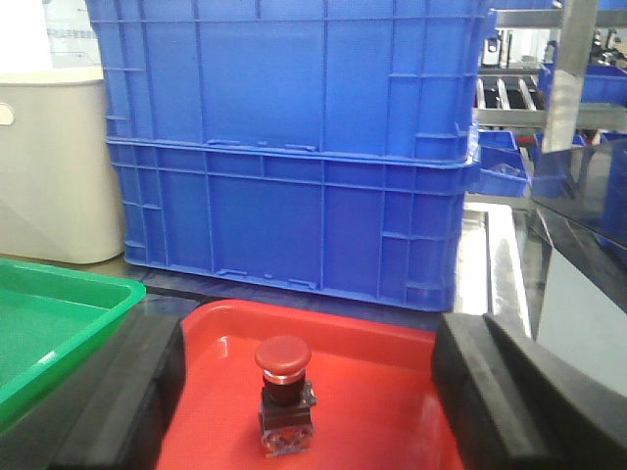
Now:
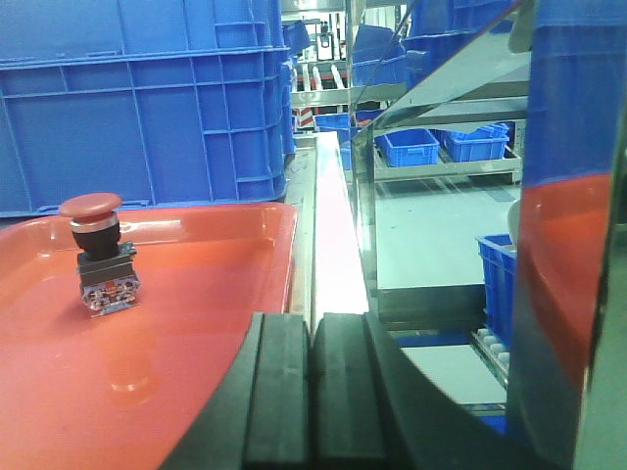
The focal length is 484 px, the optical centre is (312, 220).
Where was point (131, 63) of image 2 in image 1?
[326, 161]
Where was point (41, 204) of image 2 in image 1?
[221, 267]
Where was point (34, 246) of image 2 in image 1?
[216, 329]
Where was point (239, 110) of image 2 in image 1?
[423, 218]
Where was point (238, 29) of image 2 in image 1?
[439, 142]
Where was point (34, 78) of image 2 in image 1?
[236, 161]
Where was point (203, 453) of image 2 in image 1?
on the gripper
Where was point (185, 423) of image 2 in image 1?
out of view
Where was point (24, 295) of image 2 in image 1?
[206, 396]
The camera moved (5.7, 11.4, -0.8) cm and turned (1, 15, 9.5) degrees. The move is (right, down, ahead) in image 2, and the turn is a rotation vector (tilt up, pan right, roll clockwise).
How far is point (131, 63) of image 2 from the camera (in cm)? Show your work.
Same point in image 1: (326, 161)
Lens distortion: small
With the camera's turn undone = (326, 161) rotated by (-1, -15, -9.5) degrees = (188, 177)
Parallax in y = 177 - 63 = 114 px
Pixels from centre = 177 - 220 = -43 px
Depth = (focal length * move down - pixels from centre * move ahead) / parallax = (484 * 11.4 - (-43) * (-0.8)) / 114 = (5517.6 - 34.4) / 114 = 5483.2 / 114 = 48.1 cm
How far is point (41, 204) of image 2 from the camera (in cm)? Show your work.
Same point in image 1: (221, 267)
Lens distortion: small
With the camera's turn undone = (221, 267) rotated by (-1, -15, -9.5) degrees = (91, 307)
Parallax in y = 307 - 204 = 103 px
Pixels from centre = 307 - 220 = 87 px
Depth = (focal length * move down - pixels from centre * move ahead) / parallax = (484 * 11.4 - 87 * (-0.8)) / 103 = (5517.6 - (-69.6)) / 103 = 5587.2 / 103 = 54.2 cm
